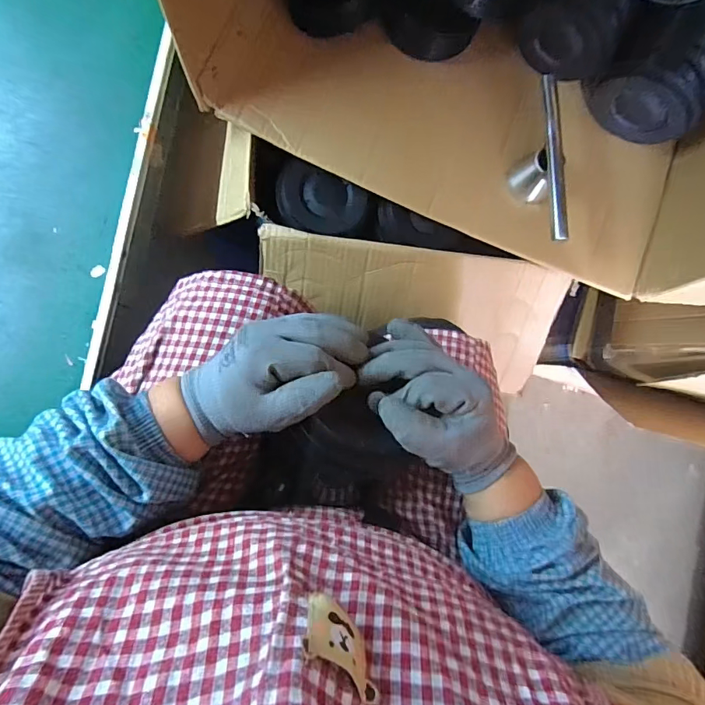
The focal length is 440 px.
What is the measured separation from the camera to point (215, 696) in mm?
183

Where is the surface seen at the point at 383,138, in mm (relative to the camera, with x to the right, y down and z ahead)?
(39, -273, 565)

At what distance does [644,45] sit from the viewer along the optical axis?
1.678 ft

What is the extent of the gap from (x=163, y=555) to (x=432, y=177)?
508mm

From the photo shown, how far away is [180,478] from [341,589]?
145 mm

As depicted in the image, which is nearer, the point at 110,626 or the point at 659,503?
the point at 110,626

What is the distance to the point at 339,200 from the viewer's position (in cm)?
57.5

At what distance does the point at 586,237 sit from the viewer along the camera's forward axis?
0.580 metres

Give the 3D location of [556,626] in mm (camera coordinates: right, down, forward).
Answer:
(150, 201, 326)

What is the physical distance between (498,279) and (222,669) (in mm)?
529

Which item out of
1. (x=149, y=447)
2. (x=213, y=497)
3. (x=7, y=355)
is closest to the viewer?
(x=149, y=447)

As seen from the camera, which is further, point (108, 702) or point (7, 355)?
point (7, 355)

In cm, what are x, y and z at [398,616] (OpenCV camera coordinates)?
(2.4, 13.7, 23.1)

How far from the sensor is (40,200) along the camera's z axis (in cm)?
47.6

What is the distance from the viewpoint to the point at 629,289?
573mm

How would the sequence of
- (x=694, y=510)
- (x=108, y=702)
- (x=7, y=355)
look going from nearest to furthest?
(x=108, y=702) < (x=7, y=355) < (x=694, y=510)

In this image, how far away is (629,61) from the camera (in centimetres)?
52.0

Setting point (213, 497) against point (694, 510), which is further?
point (694, 510)

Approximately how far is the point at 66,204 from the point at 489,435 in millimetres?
489

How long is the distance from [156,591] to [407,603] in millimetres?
131

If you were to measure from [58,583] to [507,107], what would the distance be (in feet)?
2.196

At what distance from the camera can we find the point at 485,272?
0.588 m

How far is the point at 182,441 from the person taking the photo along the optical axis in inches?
12.38
